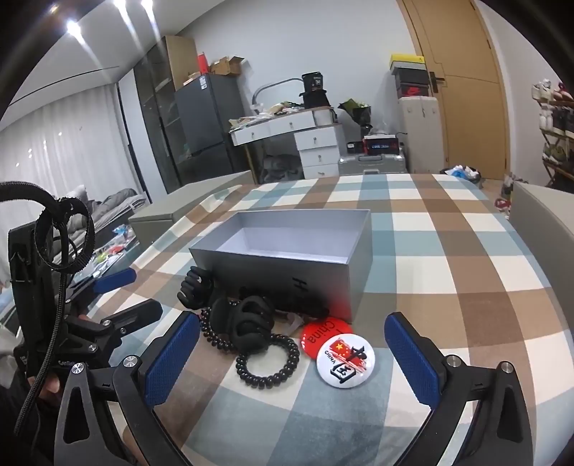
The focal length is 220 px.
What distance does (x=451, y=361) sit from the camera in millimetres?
61

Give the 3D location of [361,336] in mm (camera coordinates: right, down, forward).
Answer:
(55, 71, 165)

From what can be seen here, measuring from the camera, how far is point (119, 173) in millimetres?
2272

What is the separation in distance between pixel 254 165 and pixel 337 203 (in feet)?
6.221

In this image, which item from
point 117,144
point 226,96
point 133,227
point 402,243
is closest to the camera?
point 402,243

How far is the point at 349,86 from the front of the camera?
61.63 inches

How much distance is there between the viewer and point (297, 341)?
17.4 cm

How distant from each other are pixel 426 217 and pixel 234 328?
1.015 ft

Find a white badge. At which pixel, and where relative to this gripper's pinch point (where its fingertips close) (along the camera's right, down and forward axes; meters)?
(346, 355), offset (0.037, 0.039, 0.014)

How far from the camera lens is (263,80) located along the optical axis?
178.8 centimetres

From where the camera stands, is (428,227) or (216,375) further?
(428,227)

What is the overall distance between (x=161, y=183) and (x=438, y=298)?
3135 millimetres

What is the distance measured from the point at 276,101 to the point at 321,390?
232.0 centimetres

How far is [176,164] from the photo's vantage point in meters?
2.269

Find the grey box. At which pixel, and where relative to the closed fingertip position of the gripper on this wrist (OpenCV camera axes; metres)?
(287, 247), offset (-0.009, -0.039, 0.154)

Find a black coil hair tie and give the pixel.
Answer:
[267,364]

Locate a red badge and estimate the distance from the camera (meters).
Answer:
(319,333), 0.168 meters

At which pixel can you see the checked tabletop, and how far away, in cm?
[449,251], 22.1 cm

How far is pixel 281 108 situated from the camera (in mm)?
1618

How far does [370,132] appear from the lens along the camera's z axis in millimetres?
1469

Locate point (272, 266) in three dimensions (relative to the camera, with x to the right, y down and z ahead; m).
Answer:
(-0.016, 0.013, 0.177)

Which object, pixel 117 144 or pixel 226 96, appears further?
pixel 117 144
